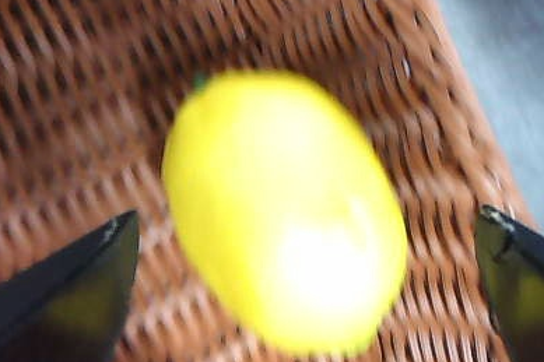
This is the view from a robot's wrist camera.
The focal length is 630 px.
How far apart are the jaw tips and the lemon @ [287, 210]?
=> 2.0 cm.
